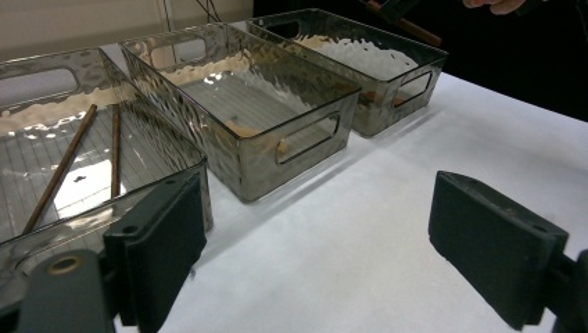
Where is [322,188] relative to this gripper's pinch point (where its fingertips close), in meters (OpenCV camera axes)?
(0.019, 0.014, 0.190)

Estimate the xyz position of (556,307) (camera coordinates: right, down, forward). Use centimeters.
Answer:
(5.4, 2.9, 6.1)

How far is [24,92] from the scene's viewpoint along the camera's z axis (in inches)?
12.98

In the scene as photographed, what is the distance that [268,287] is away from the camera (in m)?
0.222

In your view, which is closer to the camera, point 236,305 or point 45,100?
point 236,305

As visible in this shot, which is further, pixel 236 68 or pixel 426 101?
pixel 236 68

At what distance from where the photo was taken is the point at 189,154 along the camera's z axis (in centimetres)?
23.6

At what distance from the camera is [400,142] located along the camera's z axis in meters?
0.372

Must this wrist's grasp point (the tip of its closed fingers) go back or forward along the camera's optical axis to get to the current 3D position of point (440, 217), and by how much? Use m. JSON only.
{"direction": "back", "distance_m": 0.022}

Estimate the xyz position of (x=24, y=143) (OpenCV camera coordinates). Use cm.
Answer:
(-29.3, -2.5, 32.4)

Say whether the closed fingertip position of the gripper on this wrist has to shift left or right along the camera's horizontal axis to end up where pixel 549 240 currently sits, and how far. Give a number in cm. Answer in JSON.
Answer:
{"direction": "right", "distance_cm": 4.2}

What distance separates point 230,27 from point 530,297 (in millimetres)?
457

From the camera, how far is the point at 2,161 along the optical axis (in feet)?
0.985

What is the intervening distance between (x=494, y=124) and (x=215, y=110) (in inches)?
15.17

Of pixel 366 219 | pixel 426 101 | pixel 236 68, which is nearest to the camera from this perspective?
pixel 366 219

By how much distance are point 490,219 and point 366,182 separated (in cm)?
24.4

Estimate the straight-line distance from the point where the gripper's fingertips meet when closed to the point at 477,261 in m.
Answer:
0.055

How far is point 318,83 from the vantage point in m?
0.353

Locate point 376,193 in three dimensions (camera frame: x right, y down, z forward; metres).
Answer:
(0.083, 0.027, 0.302)

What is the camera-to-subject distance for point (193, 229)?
9.0cm

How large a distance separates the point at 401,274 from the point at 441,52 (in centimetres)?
31.4

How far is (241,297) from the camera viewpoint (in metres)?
0.215

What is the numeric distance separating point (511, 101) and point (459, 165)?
0.736 feet

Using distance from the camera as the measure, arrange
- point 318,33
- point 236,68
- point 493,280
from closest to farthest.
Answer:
point 493,280 < point 236,68 < point 318,33

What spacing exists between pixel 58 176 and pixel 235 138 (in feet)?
0.620

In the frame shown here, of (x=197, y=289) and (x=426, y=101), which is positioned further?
(x=426, y=101)

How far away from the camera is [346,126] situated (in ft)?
1.073
